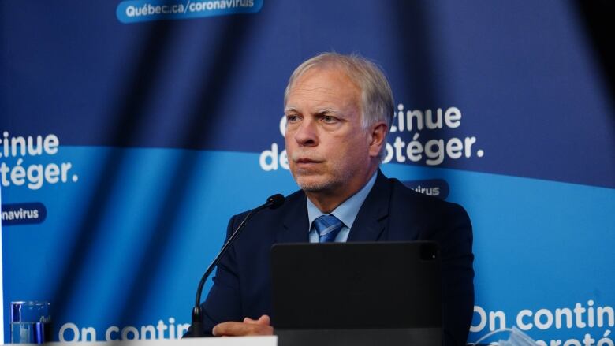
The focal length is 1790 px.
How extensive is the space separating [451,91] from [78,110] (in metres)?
1.84

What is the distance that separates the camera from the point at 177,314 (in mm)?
7547

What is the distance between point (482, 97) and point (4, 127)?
2.36 metres

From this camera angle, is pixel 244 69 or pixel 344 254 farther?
pixel 244 69

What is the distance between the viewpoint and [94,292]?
25.4 feet

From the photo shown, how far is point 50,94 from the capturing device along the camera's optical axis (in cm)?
799

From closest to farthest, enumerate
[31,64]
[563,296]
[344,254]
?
[344,254] < [563,296] < [31,64]

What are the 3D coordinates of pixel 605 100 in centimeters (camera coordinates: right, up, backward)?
(111, 27, -666)

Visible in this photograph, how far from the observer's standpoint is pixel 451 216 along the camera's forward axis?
534 centimetres

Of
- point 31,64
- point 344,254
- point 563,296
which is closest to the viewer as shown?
point 344,254

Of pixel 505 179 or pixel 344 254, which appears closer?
pixel 344 254

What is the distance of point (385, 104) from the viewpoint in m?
5.75

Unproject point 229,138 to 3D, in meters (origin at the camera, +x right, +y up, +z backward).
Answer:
(-0.33, 0.14, -7.44)

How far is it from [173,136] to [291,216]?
2.07 meters

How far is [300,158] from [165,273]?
7.44 ft

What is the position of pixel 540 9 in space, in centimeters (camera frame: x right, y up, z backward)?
(89, 63, -683)

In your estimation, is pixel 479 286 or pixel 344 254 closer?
pixel 344 254

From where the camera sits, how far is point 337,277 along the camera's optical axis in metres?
3.45

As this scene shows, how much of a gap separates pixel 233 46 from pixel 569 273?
1.77 metres

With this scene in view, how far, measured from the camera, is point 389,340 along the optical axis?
3.40 meters

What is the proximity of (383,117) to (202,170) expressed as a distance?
1869 millimetres

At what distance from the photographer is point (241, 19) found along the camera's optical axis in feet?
24.5

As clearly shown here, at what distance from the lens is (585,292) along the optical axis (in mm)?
6656
